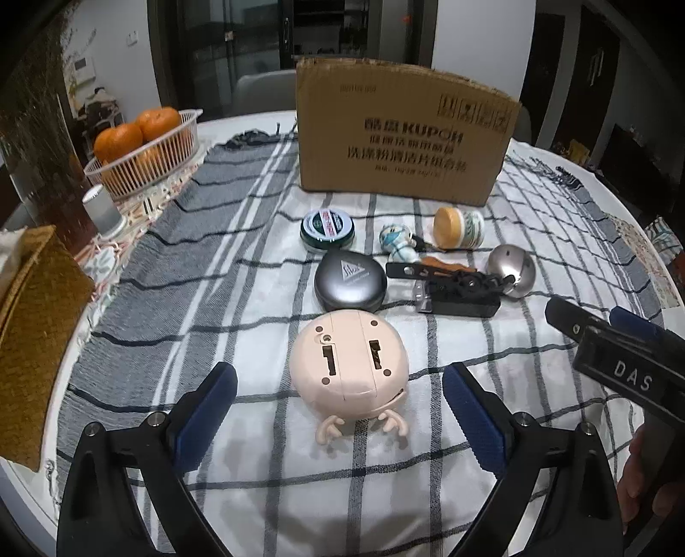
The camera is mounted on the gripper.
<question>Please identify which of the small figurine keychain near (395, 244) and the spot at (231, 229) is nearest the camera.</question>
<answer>small figurine keychain near (395, 244)</answer>
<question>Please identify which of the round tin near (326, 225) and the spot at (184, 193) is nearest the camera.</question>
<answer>round tin near (326, 225)</answer>
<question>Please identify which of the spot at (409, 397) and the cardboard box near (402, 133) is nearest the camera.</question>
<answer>spot at (409, 397)</answer>
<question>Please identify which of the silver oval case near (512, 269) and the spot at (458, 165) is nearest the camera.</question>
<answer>silver oval case near (512, 269)</answer>
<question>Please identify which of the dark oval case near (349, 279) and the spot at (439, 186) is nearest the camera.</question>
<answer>dark oval case near (349, 279)</answer>
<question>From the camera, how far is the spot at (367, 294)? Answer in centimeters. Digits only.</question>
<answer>17.8</answer>
